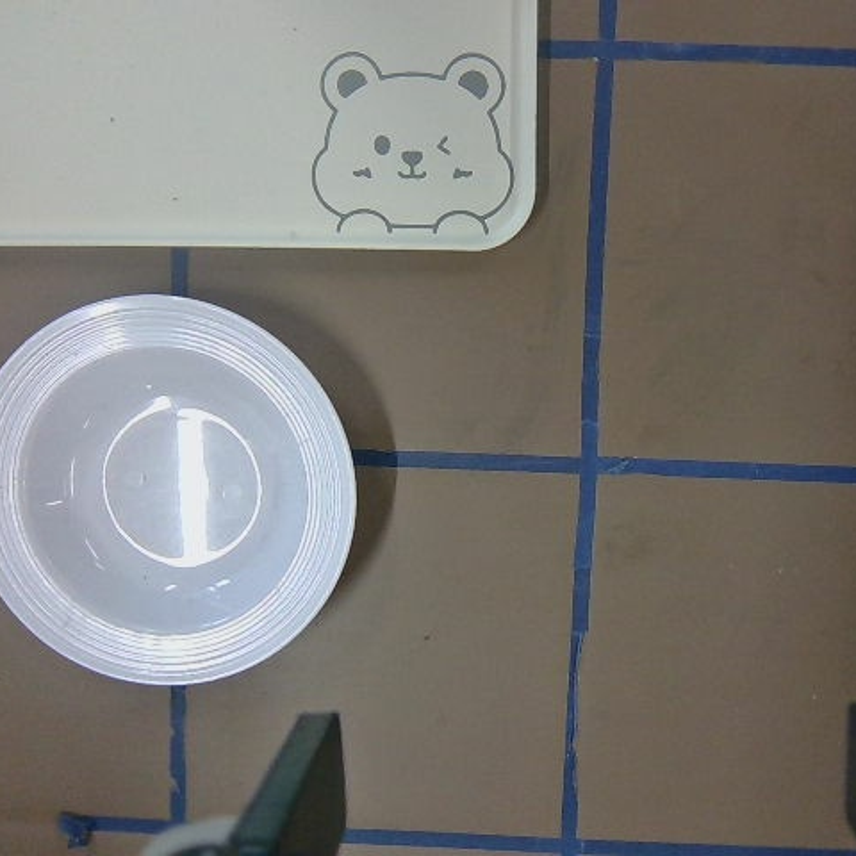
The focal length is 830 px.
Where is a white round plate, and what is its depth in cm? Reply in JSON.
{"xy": [161, 468], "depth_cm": 49.2}
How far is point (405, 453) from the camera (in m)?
0.495
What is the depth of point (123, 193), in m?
0.480
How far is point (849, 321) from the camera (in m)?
0.482
